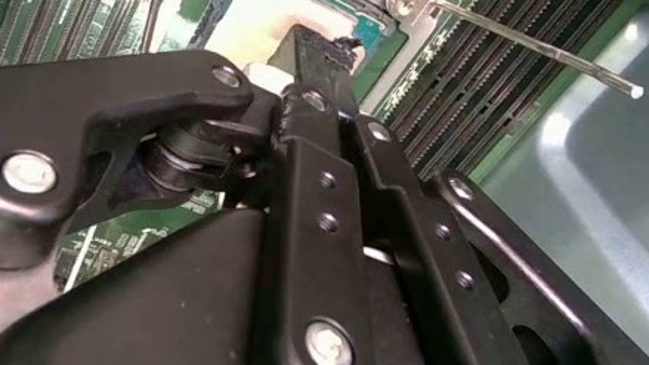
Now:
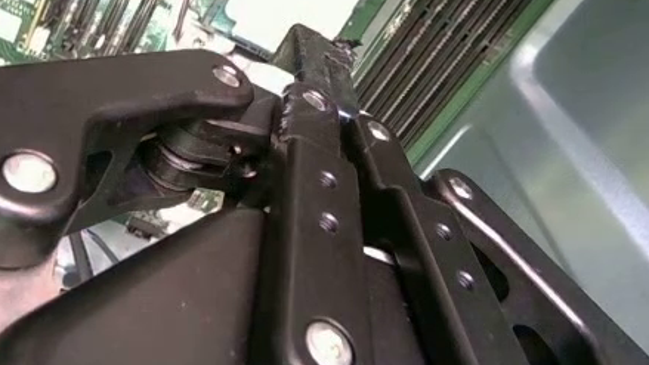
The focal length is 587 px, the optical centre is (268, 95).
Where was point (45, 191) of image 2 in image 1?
on the gripper
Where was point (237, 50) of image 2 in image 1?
hidden
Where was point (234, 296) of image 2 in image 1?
on the gripper
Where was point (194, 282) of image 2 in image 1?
on the gripper
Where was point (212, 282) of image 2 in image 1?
on the gripper
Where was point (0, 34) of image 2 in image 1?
out of view
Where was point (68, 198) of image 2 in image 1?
on the gripper
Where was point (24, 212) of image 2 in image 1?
on the gripper
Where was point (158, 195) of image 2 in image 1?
on the gripper
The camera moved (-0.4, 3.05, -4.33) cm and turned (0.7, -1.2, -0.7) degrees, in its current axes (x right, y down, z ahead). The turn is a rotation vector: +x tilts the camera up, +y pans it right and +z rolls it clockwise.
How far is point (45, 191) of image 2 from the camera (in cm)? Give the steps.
Match in image 1: it moves with the camera, so can't triangulate
Estimated depth ≈ 6.6 cm
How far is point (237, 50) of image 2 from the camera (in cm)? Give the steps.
Match in image 1: hidden, so can't triangulate
Estimated depth ≈ 23.3 cm
